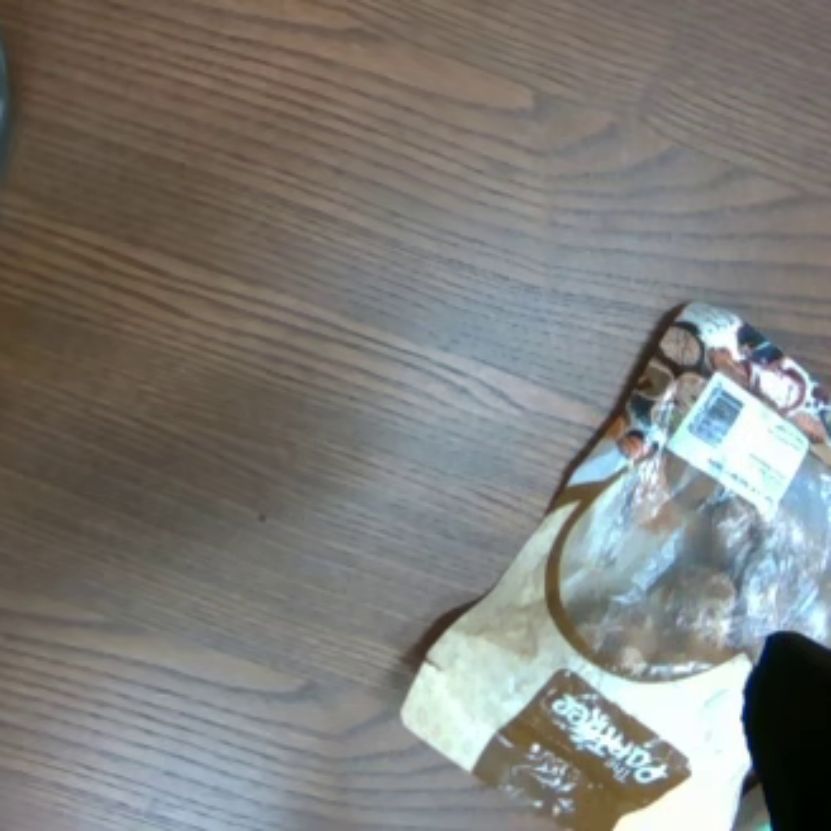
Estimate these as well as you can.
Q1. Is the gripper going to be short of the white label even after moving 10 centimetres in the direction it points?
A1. yes

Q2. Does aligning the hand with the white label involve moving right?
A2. yes

